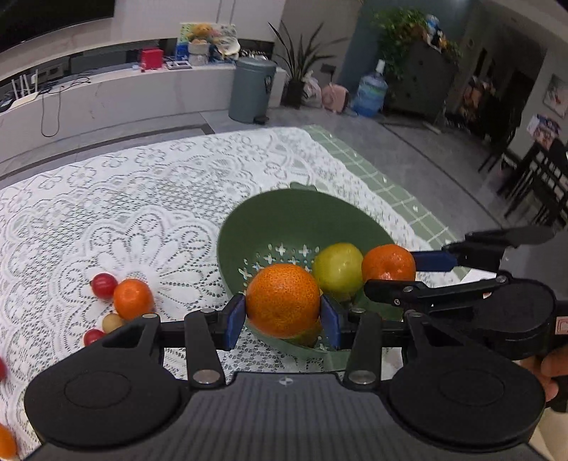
**What is the true 3D distance from the small orange seen at (133, 299) to the green colander bowl seen at (255, 227)? Tell me briefly.**
roughly 15.8 cm

**What is the true 3D distance from the spot at (97, 275) to the spot at (414, 73)? Tell me briefly.**
roughly 306.7 cm

**What is the true 3D distance from the yellow-green lemon seen at (337, 267) to the red cherry tomato seen at (104, 284)? Tell me briefly.**
roughly 25.3 cm

**What is the true 3D distance from the spot at (348, 260) to the spot at (179, 183)? Tell me briefly.**
roughly 29.4 cm

**What is the true 3D distance from the spot at (470, 108) to the spot at (216, 193)? Tell me briefly.**
roughly 519.8 cm

**Looking at this photo, what's the depth of the yellow-green lemon seen at (337, 267)? Tell me briefly.**
About 27.7 cm from the camera.

**Need depth of the red cherry tomato seen at (104, 284) from the camera. Tell me briefly.**
Somewhere near 23.3 cm.

**How far is the green colander bowl seen at (255, 227) from where the picture was taken? Tell me briefly.**
The depth is 30.6 cm.

